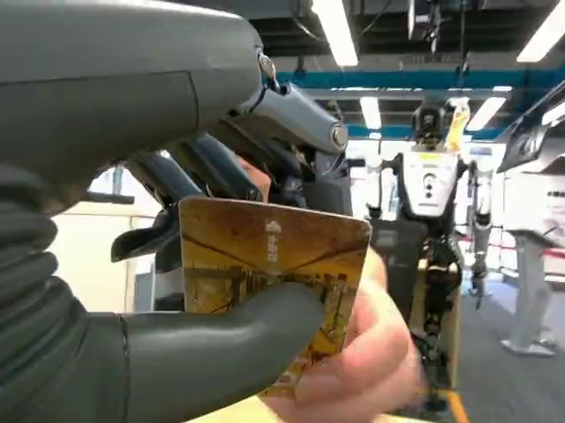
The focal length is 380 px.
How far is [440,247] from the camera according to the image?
6.064 feet

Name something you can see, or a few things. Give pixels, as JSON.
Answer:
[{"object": "yellow printed card", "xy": [269, 265]}]

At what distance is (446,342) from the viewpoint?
7.102 feet

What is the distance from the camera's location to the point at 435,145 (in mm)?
1831

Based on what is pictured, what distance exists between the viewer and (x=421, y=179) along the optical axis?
1742 millimetres

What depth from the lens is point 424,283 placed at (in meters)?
1.937

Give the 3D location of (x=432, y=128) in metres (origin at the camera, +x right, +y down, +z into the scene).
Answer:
(0.758, -0.423, 1.855)

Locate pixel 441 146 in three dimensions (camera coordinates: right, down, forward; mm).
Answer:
(781, -319, 1790)

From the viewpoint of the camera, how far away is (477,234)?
1.761 m

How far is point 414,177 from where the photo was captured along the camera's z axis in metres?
1.748

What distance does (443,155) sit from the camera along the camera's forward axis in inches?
68.22
